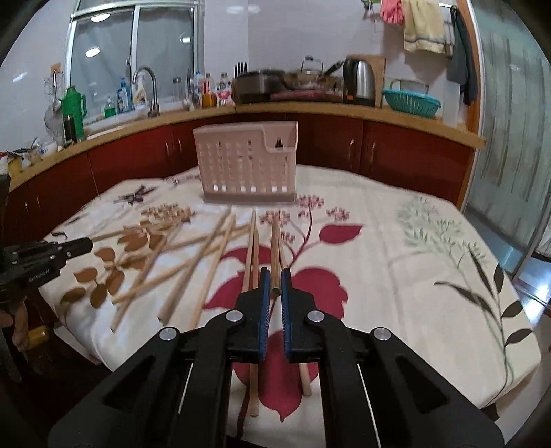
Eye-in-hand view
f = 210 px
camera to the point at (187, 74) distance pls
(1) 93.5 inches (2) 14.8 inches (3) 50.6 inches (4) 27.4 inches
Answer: (3)
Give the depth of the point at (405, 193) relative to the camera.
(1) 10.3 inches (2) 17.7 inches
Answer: (2)
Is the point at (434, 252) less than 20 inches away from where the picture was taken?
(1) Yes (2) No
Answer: (1)
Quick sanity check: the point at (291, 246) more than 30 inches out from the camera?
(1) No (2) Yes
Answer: (1)
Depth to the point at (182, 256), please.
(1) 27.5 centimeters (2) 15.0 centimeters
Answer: (1)
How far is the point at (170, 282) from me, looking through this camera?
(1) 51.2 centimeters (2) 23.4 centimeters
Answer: (2)
